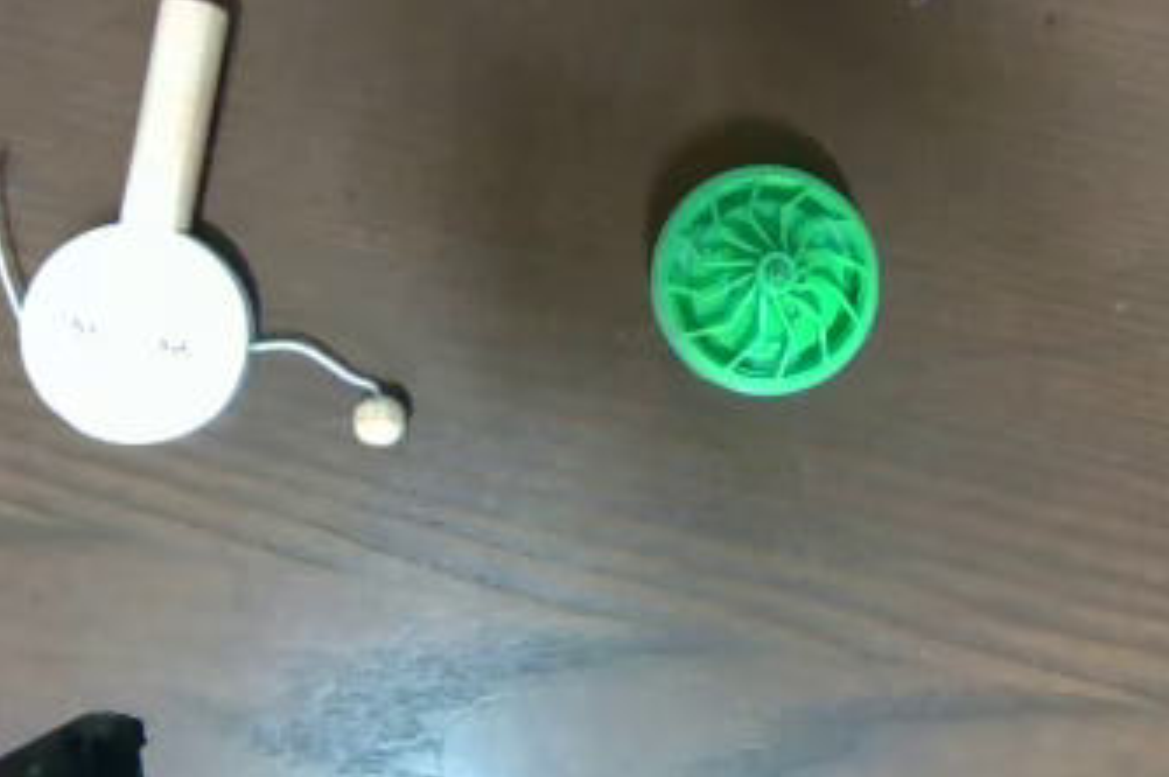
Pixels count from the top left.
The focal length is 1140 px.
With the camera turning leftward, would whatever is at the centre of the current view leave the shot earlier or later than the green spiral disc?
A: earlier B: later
B: later
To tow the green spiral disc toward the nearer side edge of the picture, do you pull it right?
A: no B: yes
B: yes
